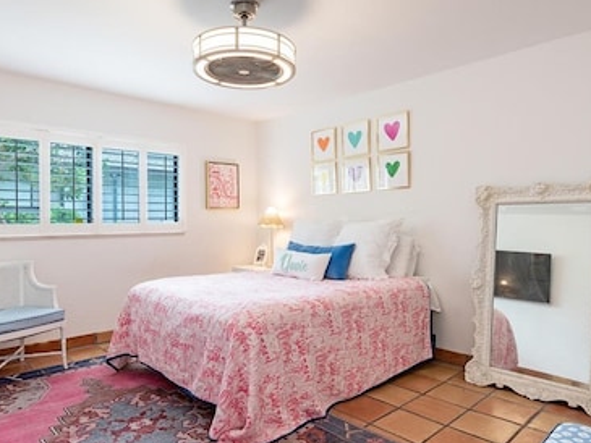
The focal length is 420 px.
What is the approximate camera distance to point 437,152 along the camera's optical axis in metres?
3.68

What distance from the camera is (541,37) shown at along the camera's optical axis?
9.90ft

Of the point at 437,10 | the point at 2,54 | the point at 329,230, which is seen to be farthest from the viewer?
the point at 329,230

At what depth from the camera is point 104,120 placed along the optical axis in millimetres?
4011

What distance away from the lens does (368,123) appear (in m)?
4.14

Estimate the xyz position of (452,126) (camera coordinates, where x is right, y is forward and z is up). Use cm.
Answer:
(129, 359, 79)

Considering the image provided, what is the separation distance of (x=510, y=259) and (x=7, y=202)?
4022 mm

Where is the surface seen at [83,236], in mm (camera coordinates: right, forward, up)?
(-2009, 3888, -144)

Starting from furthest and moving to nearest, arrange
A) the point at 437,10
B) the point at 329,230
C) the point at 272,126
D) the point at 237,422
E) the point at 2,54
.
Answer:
the point at 272,126, the point at 329,230, the point at 2,54, the point at 437,10, the point at 237,422

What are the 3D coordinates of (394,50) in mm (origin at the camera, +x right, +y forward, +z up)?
(715, 3161, 1259)

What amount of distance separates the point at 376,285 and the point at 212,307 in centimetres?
130

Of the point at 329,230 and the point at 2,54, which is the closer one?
the point at 2,54

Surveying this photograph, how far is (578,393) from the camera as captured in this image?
2760 mm

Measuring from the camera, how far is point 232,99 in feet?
14.1

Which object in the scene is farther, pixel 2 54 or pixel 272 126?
pixel 272 126

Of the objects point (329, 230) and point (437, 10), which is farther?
point (329, 230)

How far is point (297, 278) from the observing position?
351 cm

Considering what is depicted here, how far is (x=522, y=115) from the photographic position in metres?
3.24

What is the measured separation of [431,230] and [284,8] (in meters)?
2.20

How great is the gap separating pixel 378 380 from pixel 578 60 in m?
2.56

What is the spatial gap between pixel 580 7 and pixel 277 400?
2854 millimetres

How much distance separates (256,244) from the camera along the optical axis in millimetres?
5393

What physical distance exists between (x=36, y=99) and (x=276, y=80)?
2.39m
